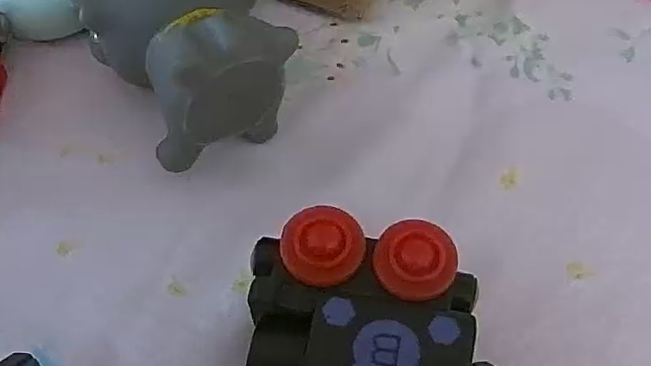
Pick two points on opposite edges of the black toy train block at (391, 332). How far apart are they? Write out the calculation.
True size: about 4.9 cm
Edges: (250, 311), (474, 345)
Size in the image = sqrt((474 - 250)^2 + (345 - 311)^2) = 227 px
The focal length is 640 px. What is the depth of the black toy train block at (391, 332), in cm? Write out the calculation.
Depth = focal length * true size / size in the image = 640 * 4.9 / 227 = 13.8 cm
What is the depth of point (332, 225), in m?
0.138
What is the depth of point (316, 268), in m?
0.134
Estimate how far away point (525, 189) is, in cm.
17.5
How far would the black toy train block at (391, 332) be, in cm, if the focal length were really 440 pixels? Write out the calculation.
Depth = focal length * true size / size in the image = 440 * 4.9 / 227 = 9.5 cm
